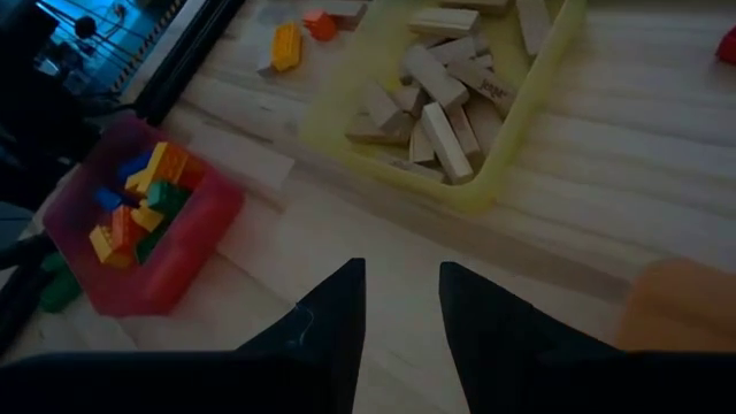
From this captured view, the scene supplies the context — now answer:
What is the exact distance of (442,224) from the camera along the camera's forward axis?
325 mm

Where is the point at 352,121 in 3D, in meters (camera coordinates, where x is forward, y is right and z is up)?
(0.392, -0.020, 0.092)

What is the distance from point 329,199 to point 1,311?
0.544 m

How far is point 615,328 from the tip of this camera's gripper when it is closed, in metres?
0.212

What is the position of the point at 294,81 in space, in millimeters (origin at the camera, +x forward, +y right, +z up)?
(489, -100, 167)

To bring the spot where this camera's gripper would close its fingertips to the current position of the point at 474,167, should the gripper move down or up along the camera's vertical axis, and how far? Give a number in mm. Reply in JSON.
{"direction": "up", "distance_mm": 54}

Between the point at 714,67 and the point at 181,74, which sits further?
the point at 181,74

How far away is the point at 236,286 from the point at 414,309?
0.200 m

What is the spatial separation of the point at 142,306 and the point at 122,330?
0.088 meters

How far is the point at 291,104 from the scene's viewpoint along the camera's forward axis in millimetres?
473

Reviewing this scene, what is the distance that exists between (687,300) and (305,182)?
33.6cm

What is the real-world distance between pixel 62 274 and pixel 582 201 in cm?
64.2

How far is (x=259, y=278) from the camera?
1.270 ft

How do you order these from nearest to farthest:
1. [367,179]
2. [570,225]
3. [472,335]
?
[472,335] < [570,225] < [367,179]

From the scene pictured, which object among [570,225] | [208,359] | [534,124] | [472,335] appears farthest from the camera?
[534,124]

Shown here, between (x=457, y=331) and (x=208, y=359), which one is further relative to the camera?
(x=457, y=331)

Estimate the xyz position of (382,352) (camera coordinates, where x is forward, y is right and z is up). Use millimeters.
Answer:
(304, 9, -117)

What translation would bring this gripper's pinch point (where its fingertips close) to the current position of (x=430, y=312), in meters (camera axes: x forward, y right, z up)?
(0.191, 0.037, -0.065)

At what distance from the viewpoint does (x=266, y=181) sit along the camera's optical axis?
1.436ft

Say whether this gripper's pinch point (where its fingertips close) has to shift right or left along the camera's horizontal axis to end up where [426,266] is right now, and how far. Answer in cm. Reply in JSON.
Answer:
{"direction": "right", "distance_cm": 3.6}

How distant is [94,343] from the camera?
1.498 feet

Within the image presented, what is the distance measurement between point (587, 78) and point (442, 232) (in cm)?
18.3

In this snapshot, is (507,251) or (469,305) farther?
(507,251)

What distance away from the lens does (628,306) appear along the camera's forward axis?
0.804 feet

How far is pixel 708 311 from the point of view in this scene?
0.228 metres

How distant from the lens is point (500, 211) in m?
0.308

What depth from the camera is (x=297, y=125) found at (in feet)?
1.486
